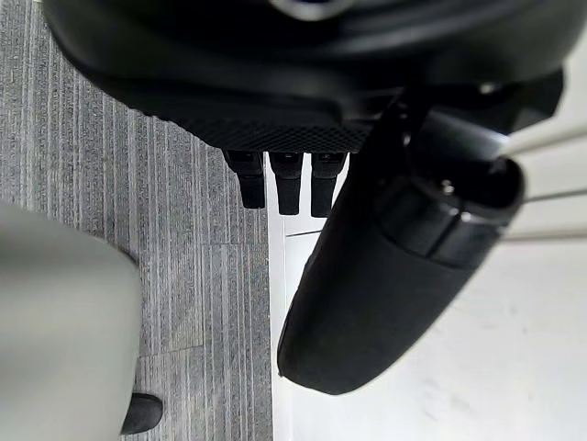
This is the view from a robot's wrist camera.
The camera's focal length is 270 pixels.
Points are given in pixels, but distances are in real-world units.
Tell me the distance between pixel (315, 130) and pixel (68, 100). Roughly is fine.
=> 0.63 meters.
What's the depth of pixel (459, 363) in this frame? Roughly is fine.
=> 0.25 meters.
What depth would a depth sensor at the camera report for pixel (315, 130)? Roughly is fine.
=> 0.08 meters.
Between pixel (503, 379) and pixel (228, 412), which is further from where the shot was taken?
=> Pixel (228, 412).
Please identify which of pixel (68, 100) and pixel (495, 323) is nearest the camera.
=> Pixel (495, 323).
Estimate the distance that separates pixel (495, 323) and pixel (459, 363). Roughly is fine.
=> 0.05 meters.
